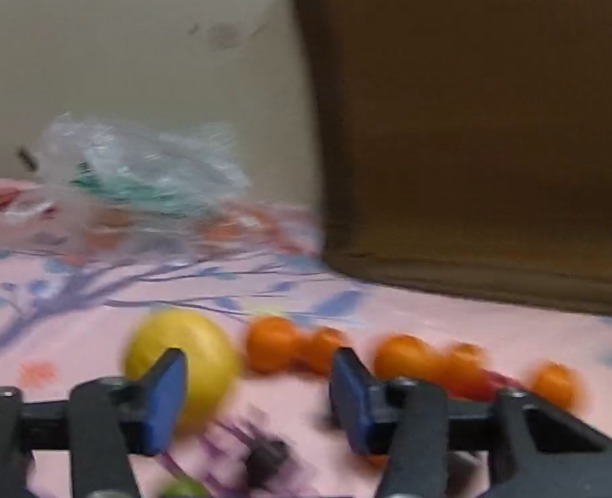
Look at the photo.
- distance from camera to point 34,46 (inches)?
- approximately 23.3 inches
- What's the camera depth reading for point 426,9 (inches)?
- approximately 15.9 inches
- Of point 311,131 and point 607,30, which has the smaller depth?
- point 607,30
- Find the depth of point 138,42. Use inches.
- approximately 21.1 inches
